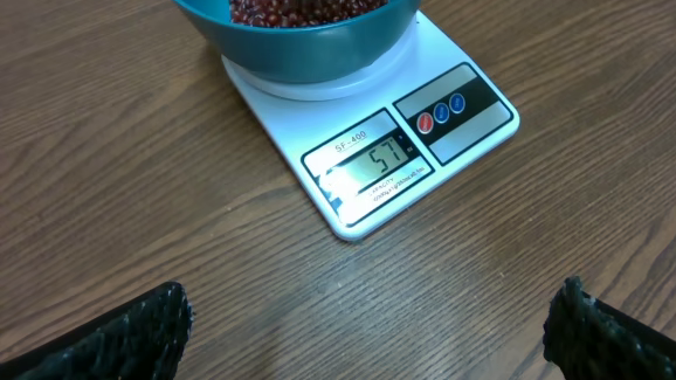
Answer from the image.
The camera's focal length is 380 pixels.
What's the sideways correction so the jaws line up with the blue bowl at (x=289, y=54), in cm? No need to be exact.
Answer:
4 cm to the left
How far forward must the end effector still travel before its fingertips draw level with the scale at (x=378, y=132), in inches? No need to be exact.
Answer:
~6 in
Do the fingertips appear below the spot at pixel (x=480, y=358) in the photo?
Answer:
no
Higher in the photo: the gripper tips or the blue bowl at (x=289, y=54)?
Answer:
the blue bowl at (x=289, y=54)
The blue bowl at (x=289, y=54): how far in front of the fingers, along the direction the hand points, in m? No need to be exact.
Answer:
~0.13 m
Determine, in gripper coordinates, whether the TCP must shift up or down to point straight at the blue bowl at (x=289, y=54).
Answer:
up
